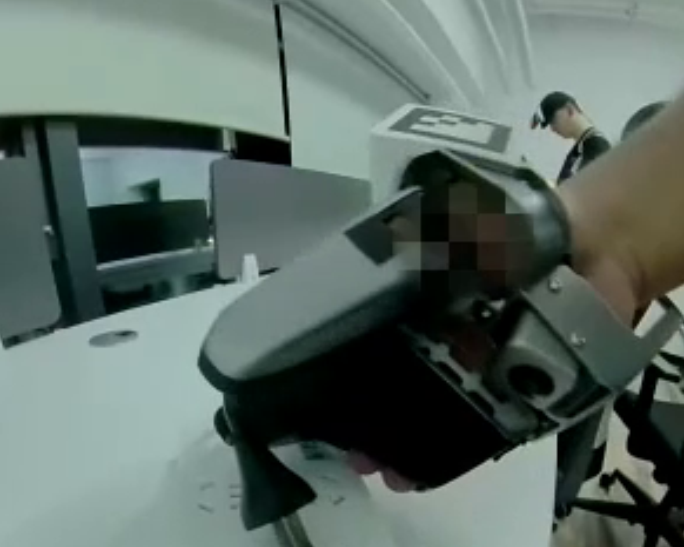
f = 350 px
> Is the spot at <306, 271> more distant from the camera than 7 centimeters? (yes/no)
Yes
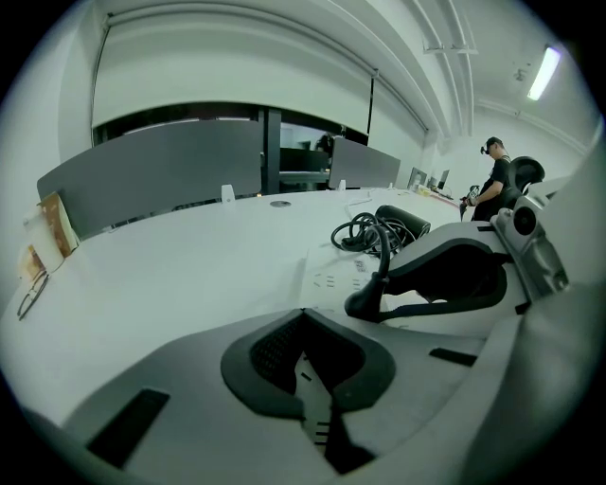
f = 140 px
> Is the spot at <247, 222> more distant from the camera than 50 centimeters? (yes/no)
No
